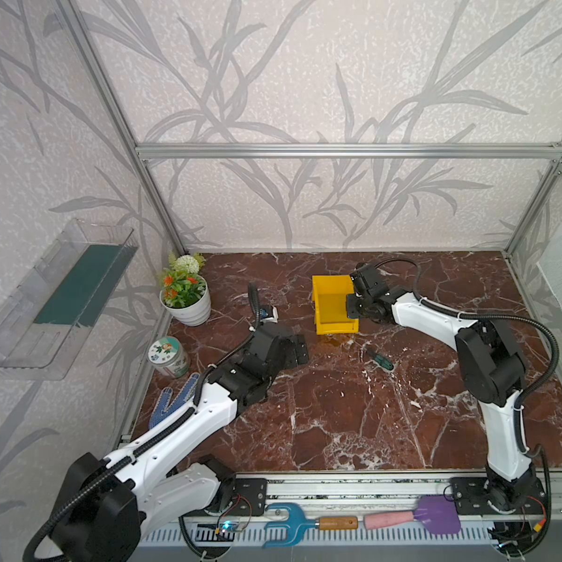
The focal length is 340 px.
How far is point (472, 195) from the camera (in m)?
1.114
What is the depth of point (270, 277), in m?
1.173
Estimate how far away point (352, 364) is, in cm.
96.0
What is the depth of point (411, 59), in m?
0.812
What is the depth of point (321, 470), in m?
0.790
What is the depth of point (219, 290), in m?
1.134
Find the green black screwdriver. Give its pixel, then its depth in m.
(385, 360), 0.943 m
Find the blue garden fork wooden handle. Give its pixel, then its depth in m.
(297, 524), 0.702 m
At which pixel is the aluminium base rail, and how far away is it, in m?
(302, 504), 0.753 m
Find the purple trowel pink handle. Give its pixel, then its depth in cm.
(438, 514), 72.8 cm
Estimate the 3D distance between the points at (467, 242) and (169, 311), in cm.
102.4
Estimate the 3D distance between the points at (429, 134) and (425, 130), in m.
0.018
